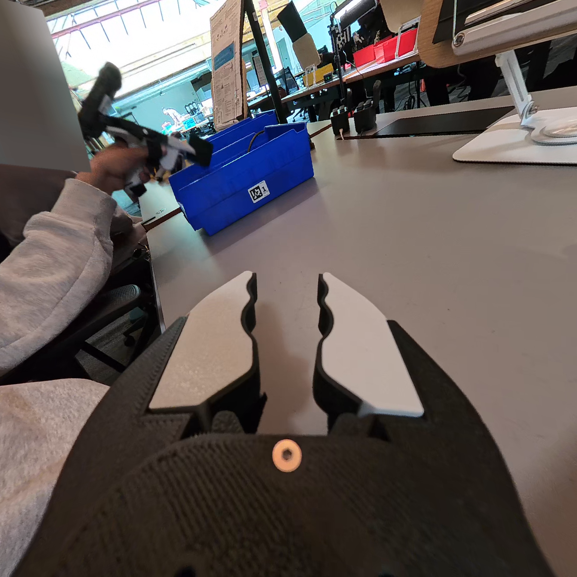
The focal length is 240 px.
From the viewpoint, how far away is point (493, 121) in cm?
41.7

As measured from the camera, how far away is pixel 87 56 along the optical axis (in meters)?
4.563

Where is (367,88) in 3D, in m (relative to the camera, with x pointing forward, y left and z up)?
(1.875, -0.609, 1.551)

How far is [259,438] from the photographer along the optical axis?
0.176 feet

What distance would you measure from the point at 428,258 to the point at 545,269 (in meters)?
0.083

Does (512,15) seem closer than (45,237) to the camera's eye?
Yes

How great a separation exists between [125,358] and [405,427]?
5.798 ft

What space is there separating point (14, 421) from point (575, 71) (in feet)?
8.017

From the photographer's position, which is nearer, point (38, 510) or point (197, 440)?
point (197, 440)

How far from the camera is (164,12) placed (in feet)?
14.989

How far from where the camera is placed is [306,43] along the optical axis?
7.158ft

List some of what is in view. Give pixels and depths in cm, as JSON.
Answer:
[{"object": "grey sleeve", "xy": [53, 265], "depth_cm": 33.9}, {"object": "grey table", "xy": [406, 249], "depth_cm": 26.6}, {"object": "white monitor stand", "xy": [515, 137], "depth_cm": 34.8}]

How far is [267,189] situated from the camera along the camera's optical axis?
497 mm

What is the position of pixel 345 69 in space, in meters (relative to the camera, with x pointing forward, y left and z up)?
(2.236, -0.526, 2.019)

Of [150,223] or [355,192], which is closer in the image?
[355,192]

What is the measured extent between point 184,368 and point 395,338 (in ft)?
0.233

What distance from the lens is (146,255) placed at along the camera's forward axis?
74.7cm

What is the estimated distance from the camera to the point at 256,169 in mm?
461
